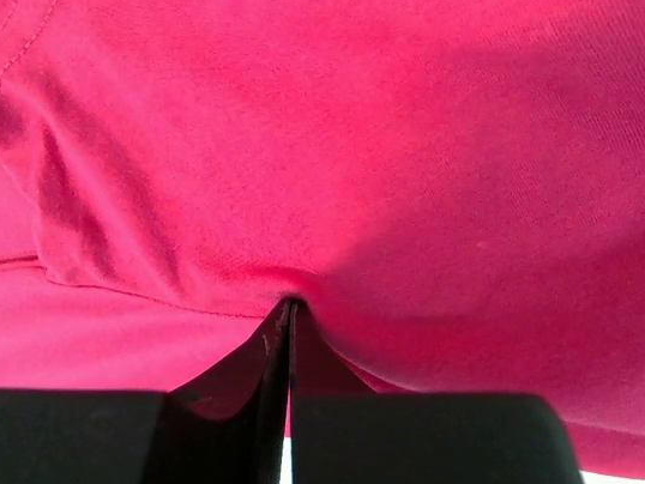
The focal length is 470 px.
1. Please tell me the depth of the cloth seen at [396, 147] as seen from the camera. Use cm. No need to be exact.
About 12 centimeters
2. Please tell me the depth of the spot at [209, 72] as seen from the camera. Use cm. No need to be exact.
About 12 centimeters
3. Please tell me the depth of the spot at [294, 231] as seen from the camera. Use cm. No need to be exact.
About 13 centimeters
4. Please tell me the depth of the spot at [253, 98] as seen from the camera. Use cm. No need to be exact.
About 12 centimeters
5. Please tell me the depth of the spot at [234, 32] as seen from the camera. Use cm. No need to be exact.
About 11 centimeters
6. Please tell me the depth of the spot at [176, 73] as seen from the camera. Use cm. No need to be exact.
About 12 centimeters
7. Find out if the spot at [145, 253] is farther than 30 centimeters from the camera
Nope
